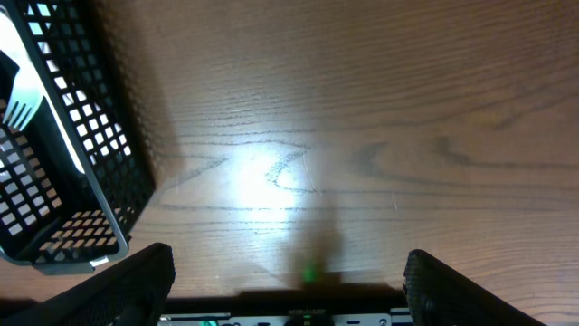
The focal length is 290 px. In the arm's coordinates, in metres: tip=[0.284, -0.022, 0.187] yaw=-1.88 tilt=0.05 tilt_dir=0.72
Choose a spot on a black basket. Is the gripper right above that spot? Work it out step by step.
Black basket: pixel (71, 209)
Spot straight below the gripper: (297, 115)
Error right in the image ≈ -0.252 m
Error up in the image ≈ -0.109 m
Image right, in the arm's axes = (cos(yaw), sin(yaw)) = (cos(-1.88), sin(-1.88)) = (-0.304, -0.953)
Image up, in the arm's axes = (-sin(yaw), cos(yaw)) = (0.953, -0.304)
Move = error right × image right + error up × image up = -0.252 × (-0.304, -0.953) + (-0.109) × (0.953, -0.304) = (-0.027, 0.273) m
Target = tip + move = (0.284, -0.022) + (-0.027, 0.273) = (0.257, 0.251) m
Distance to move = √((-0.027)² + 0.273²) = 0.274 m
Lined up (within 0.02 m)? 0.274 ≥ 0.02, so no
